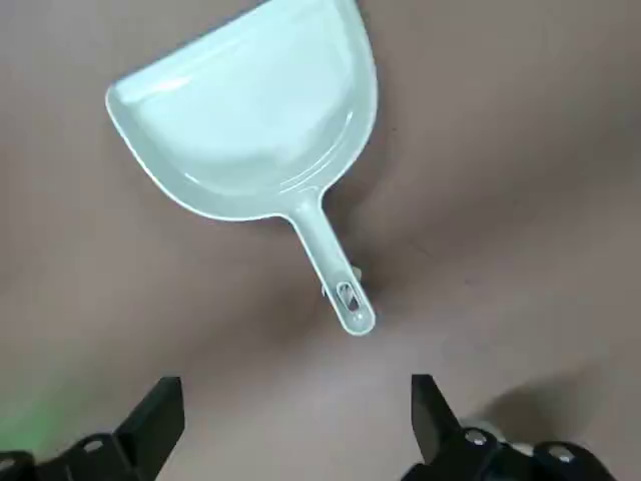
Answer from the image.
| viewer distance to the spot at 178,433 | 14 cm |
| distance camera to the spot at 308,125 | 38 cm |
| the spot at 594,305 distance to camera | 46 cm |
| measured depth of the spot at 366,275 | 43 cm |
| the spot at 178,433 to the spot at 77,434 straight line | 43 cm |
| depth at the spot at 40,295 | 41 cm |
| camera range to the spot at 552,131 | 40 cm |
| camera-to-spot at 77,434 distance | 46 cm |
